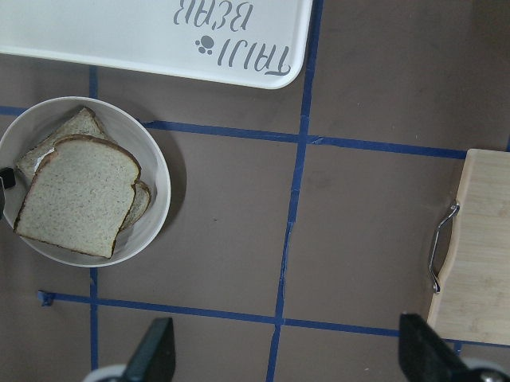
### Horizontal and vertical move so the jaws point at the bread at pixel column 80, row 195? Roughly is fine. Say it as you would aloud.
twenty centimetres left; three centimetres up

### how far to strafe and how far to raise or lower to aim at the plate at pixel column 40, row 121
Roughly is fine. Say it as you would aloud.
twenty-five centimetres left; eleven centimetres up

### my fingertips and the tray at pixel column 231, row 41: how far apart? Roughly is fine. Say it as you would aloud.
thirty-three centimetres

